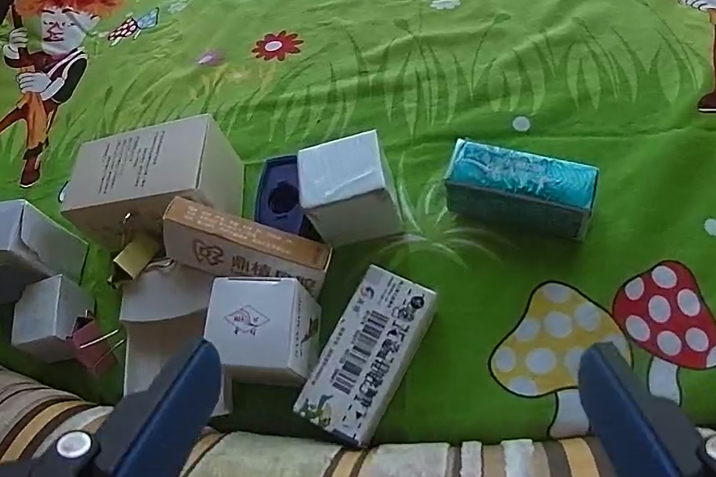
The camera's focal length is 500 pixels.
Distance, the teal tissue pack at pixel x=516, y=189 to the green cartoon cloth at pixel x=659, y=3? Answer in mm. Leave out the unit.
217
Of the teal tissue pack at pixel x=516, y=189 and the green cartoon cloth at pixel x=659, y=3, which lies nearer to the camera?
teal tissue pack
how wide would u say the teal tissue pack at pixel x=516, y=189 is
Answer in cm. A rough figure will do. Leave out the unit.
4
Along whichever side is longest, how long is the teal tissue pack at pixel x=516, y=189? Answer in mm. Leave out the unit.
68
